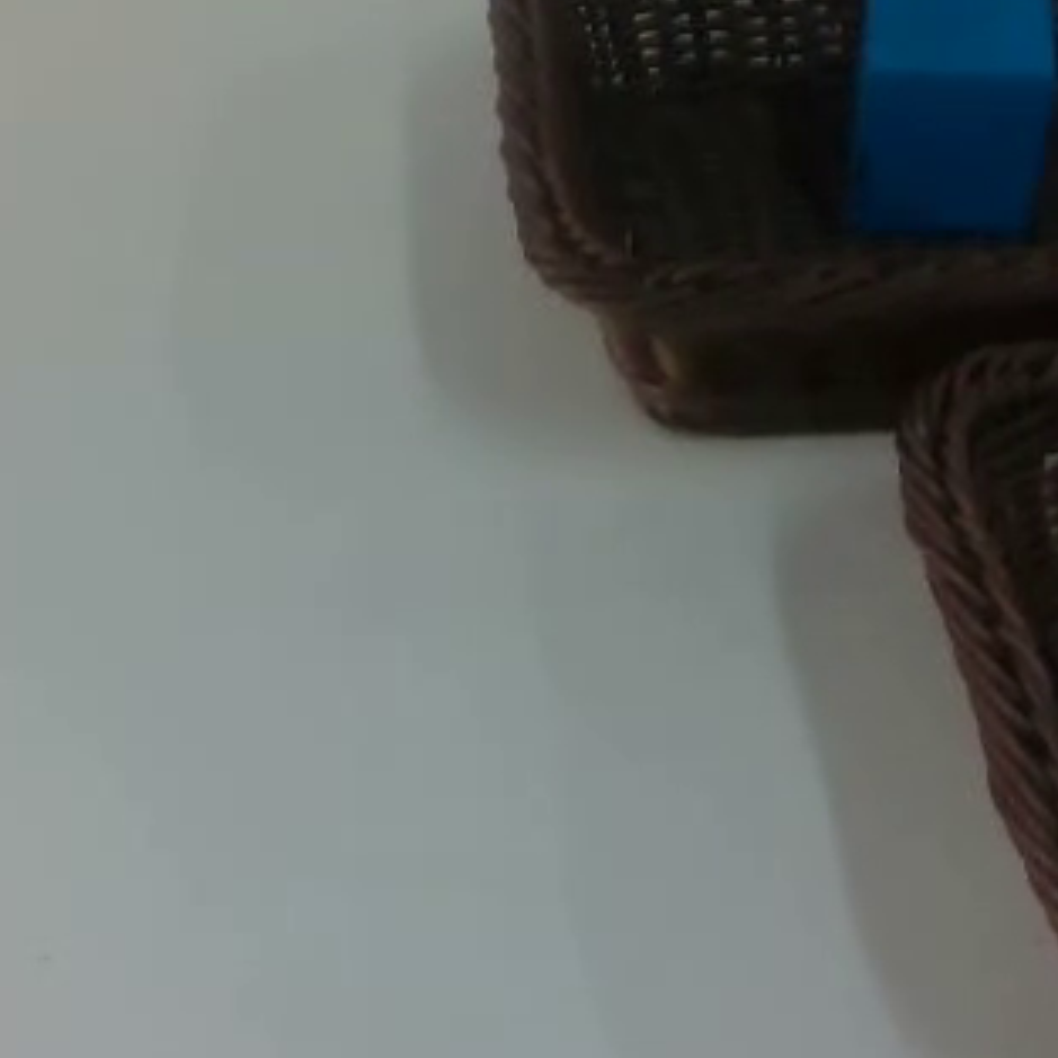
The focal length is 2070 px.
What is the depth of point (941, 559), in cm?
45.1
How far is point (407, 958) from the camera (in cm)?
46.1
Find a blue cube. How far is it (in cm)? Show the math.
Pixel: (954, 103)
Edge pixels: (856, 99), (1052, 112)
Size in the image = √((1052 - 856)² + (112 - 99)²) = 196 px
Actual size ≈ 5.1 cm
Distance = focal length × actual size / size in the image = 2070 × 5.1 / 196 = 53.9 cm
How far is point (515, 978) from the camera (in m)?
0.457
